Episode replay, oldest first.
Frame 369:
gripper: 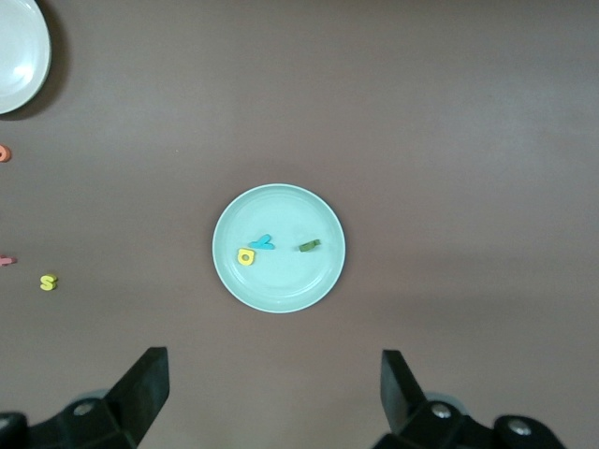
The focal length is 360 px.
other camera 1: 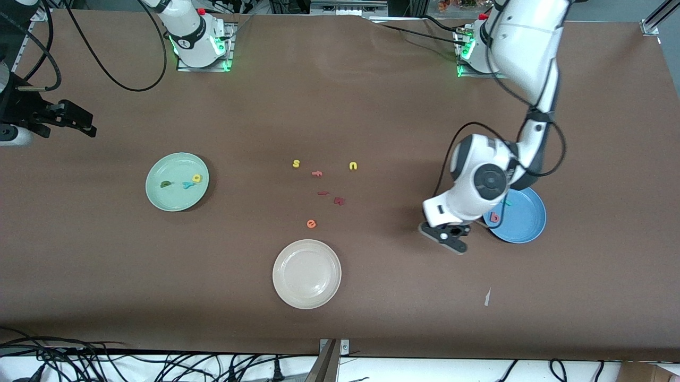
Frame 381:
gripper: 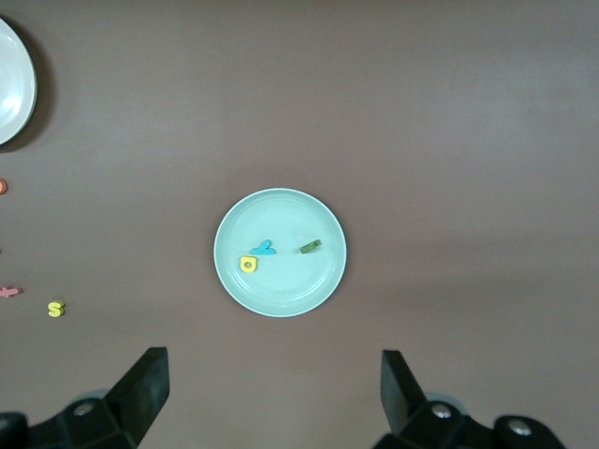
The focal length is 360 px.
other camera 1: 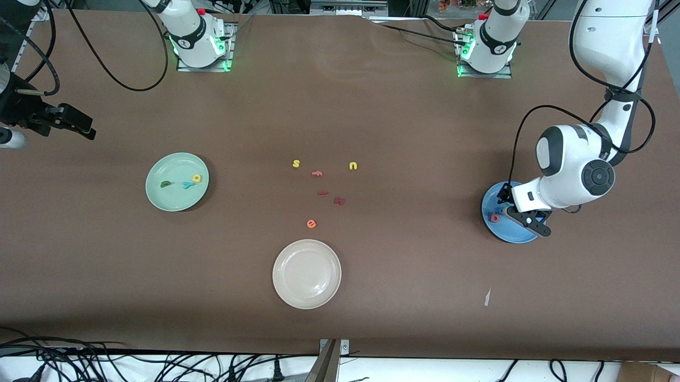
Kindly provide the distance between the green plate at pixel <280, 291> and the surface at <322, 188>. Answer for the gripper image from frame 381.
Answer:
~17cm
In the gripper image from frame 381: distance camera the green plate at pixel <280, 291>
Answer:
The green plate at pixel <280, 291> sits about 57cm away.
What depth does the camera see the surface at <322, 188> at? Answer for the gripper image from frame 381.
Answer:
Maybe 55cm.
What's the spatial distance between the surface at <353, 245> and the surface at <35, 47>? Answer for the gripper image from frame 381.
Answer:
Roughly 55cm in a straight line.
